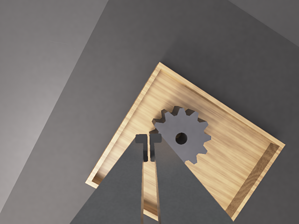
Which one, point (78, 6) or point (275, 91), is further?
point (275, 91)

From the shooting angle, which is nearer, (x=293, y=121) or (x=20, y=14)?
(x=20, y=14)

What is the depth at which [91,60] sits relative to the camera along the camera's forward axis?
165 mm

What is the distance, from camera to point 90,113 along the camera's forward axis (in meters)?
0.17

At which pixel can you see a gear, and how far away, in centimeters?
(186, 125), 15.4 centimeters

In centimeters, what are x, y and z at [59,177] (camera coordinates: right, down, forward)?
(-8.0, 5.8, 17.4)

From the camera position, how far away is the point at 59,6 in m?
0.16

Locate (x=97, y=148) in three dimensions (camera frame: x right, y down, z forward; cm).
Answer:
(-4.6, 3.3, 17.4)

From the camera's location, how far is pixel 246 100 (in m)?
0.18

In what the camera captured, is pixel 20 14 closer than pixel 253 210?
Yes

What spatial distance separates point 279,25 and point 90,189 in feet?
0.74

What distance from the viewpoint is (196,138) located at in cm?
15.6

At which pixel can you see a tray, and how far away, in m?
[227, 149], 0.181 m

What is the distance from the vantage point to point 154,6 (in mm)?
164

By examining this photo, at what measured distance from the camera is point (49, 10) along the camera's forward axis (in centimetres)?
15.8

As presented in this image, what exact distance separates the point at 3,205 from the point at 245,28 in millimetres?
266

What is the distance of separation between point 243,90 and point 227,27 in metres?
0.06

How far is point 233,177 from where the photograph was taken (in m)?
0.18

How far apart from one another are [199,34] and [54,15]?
12.1 centimetres
